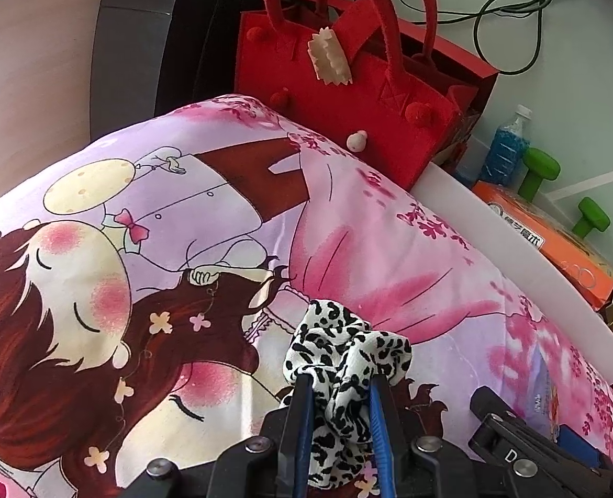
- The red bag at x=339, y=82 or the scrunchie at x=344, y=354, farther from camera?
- The red bag
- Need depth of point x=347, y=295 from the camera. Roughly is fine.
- 8 inches
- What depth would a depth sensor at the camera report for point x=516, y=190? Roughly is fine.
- 20 inches
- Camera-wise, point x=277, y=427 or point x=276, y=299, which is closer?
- Point x=277, y=427
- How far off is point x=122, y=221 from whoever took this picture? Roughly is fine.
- 7 inches
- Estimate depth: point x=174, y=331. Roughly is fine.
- 6 inches
